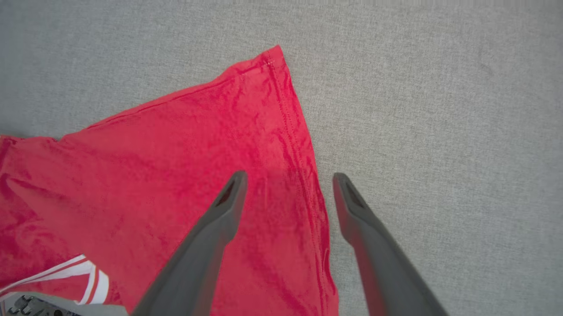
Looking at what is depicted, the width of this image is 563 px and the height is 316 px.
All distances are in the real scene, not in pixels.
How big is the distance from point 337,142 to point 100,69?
24.0cm

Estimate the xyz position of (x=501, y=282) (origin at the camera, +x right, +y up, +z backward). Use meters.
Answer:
(0.201, -0.115, -0.185)

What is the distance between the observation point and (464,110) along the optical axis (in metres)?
0.191

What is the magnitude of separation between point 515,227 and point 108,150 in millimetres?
384

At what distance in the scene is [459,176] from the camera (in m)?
0.188

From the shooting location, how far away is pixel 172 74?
20.3 cm

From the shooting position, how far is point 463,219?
187 millimetres

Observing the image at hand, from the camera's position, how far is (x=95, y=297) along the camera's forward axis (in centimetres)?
19.0

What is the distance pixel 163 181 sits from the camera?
200 mm

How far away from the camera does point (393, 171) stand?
0.190m

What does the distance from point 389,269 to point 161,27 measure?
0.261 meters

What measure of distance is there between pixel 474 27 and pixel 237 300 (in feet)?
1.109

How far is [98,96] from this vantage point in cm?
20.6

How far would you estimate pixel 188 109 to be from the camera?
196 millimetres

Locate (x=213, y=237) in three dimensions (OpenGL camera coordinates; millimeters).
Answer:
(-22, -26, -70)

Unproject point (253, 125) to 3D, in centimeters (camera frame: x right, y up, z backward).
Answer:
(-2.5, 2.8, -19.5)

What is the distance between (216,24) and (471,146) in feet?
0.854

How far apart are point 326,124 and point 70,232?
26.5 cm
